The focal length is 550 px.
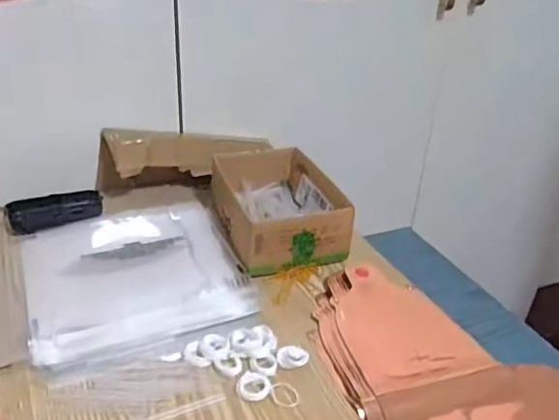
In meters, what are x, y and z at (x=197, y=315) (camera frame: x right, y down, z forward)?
(-0.083, 0.107, 0.556)

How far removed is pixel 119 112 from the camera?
30.60 inches

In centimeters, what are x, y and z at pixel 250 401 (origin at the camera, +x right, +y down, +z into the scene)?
(-2.5, 16.2, 46.3)

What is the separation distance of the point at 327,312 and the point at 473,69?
1.114 meters

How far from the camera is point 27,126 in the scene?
745 mm

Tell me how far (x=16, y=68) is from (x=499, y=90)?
3.845ft

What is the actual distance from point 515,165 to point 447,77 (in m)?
0.307

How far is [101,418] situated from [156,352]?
80 millimetres

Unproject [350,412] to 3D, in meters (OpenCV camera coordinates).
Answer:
(0.059, 0.169, 0.455)

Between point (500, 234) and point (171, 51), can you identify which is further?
point (500, 234)

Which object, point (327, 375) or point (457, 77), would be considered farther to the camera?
point (457, 77)

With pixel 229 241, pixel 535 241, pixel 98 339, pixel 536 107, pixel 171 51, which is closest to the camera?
pixel 98 339

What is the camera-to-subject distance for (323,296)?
23.16 inches

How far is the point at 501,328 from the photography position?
0.636m

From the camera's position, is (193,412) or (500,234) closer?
(193,412)

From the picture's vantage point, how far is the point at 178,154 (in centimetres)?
74.3

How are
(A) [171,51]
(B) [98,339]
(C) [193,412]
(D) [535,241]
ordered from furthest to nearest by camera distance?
(D) [535,241]
(A) [171,51]
(B) [98,339]
(C) [193,412]

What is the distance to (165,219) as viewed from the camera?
0.681m

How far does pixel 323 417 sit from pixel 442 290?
0.985ft

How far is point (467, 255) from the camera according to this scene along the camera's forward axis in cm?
169.2

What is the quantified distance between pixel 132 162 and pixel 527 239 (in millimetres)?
1229

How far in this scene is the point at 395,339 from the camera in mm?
516

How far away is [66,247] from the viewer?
2.035 feet
